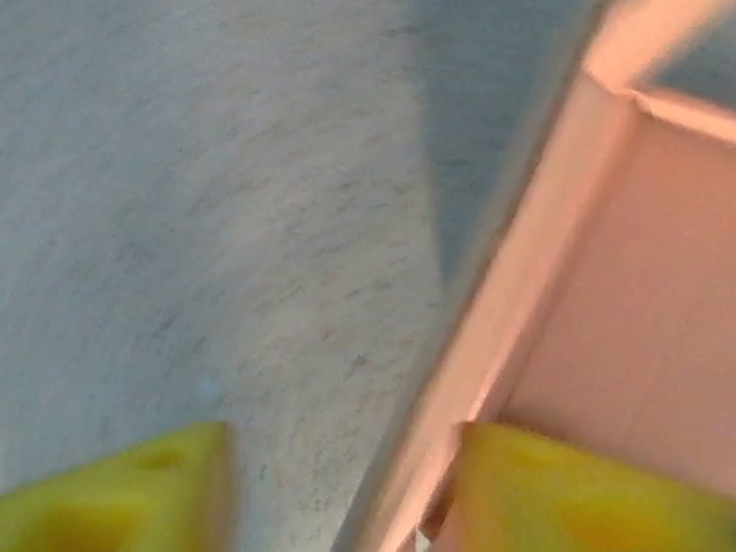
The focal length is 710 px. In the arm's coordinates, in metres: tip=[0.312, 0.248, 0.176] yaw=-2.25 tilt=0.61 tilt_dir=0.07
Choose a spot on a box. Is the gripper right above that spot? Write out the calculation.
Box: at (687, 305)
Spot straight below the gripper: (550, 287)
Error right in the image: about 0.042 m
Error up in the image: about -0.004 m
Image right, in the arm's axes = (cos(yaw), sin(yaw)) = (cos(-2.25), sin(-2.25)) = (-0.628, -0.778)
Image up, in the arm's axes = (-sin(yaw), cos(yaw)) = (0.778, -0.628)
Move = error right * image right + error up * image up = 0.042 * (-0.628, -0.778) + (-0.004) * (0.778, -0.628) = (-0.029, -0.030) m
New position = tip + move = (0.312, 0.248) + (-0.029, -0.030) = (0.283, 0.218) m
Length of the move = sqrt((-0.029)^2 + (-0.030)^2) = 0.042 m
Lined up (within 0.02 m)? 0.042 >= 0.02, so no
